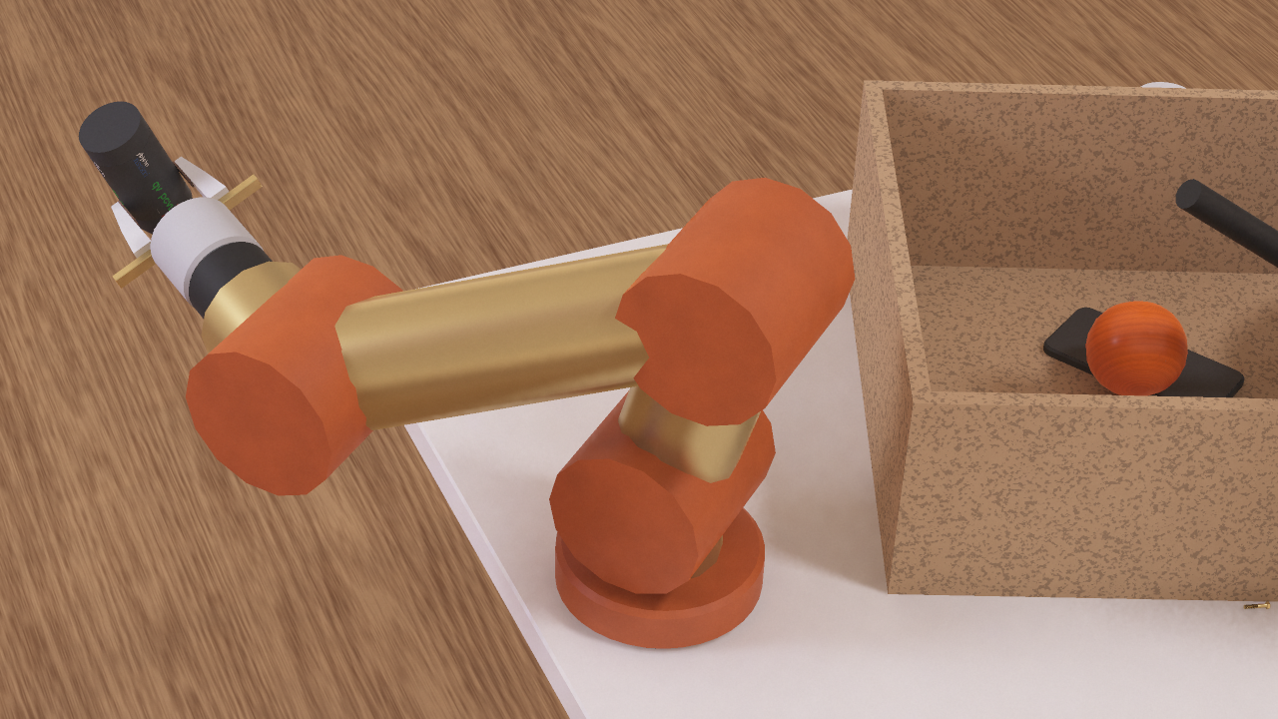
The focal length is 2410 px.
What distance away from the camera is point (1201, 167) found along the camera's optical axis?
6.273 ft

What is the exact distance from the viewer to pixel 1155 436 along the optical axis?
62.17 inches

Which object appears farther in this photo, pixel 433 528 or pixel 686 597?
pixel 433 528

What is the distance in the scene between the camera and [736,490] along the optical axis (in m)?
1.587

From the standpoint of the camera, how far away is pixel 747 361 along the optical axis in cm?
143.9

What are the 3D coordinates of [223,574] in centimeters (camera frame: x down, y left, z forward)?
(23.2, 44.9, 259.9)

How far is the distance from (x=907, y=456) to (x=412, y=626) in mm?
1067

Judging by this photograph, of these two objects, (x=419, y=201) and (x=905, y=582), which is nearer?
(x=905, y=582)

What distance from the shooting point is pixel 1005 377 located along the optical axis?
185.6cm

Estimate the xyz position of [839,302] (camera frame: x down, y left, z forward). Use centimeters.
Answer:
(-3.6, -12.5, 150.8)

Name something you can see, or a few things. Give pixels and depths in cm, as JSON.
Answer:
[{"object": "bottle", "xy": [133, 163], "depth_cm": 164.6}]

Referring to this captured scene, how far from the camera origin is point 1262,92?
188.1cm

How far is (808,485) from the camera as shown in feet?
5.750

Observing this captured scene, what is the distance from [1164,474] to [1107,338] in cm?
21.3

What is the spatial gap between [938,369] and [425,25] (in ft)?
5.993

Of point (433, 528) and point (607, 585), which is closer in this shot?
point (607, 585)

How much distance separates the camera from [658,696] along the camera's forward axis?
158.1 centimetres

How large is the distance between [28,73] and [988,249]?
1.860 metres
